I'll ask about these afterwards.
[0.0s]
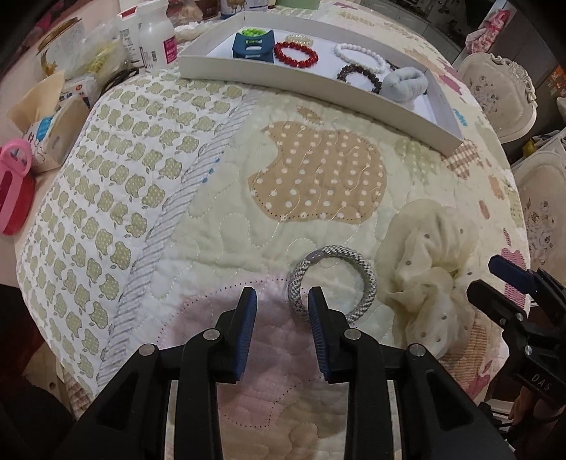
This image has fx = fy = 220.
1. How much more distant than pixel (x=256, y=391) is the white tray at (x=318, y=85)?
5.5cm
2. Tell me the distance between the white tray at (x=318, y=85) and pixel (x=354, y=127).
5.4cm
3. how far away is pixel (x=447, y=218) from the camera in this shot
12.9cm
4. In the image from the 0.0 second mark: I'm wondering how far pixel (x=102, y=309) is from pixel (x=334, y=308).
16.9cm
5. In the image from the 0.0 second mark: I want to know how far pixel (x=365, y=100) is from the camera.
17.0cm
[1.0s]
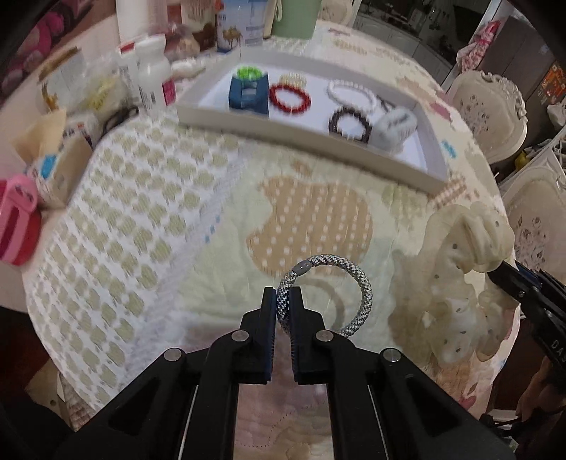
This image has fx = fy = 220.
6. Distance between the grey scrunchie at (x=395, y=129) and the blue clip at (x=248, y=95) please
18.2cm
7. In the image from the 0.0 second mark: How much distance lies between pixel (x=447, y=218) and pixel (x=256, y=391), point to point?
18.1cm
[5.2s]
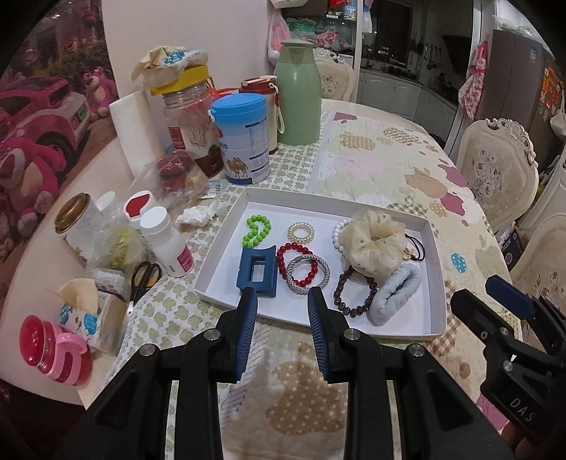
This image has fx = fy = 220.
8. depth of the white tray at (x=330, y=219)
36.6cm
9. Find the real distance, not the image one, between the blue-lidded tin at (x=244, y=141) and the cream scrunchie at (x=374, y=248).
28.2cm
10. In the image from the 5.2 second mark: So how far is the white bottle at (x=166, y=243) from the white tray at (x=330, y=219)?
26.2cm
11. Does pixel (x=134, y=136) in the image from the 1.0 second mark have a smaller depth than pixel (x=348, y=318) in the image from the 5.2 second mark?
yes
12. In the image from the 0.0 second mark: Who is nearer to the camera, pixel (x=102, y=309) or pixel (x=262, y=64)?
pixel (x=102, y=309)
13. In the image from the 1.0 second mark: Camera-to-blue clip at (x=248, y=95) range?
23.1cm
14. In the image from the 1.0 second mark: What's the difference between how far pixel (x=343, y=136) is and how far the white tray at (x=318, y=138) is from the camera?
3.3cm
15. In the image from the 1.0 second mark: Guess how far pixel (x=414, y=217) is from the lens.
21.1cm
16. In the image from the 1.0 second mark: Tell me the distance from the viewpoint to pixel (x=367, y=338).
15.7cm
